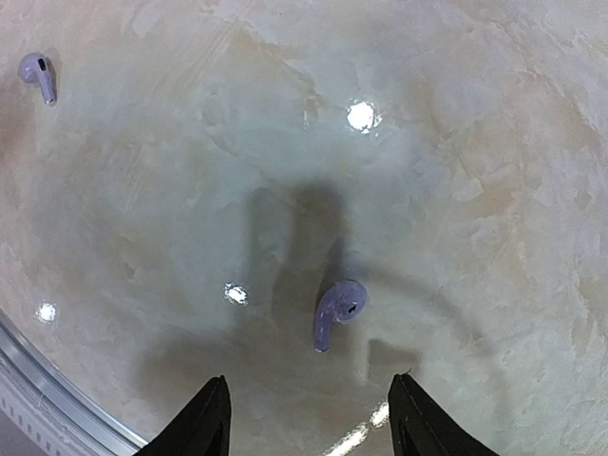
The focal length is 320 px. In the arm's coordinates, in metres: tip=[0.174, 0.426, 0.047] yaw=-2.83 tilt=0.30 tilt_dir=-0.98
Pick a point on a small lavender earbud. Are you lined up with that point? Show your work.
Small lavender earbud: pixel (343, 301)
Going straight down, the gripper lands at: (315, 341)
Offset right in the image ≈ 0.010 m
Offset up in the image ≈ 0.018 m
Image right, in the arm's axes = (cos(yaw), sin(yaw)) = (cos(-2.83), sin(-2.83)) = (-0.952, -0.307)
Image up, in the arm's axes = (-sin(yaw), cos(yaw)) = (0.307, -0.952)
Move = offset right · image right + offset up · image up = 0.010 · (-0.952, -0.307) + 0.018 · (0.307, -0.952) = (-0.004, -0.020) m
Target = tip + move = (0.174, 0.426) + (-0.004, -0.020) = (0.170, 0.406) m
Length of the move = √((-0.004)² + (-0.020)²) = 0.02040 m
Lined up (within 0.02 m)? 0.02040 ≥ 0.02, so no
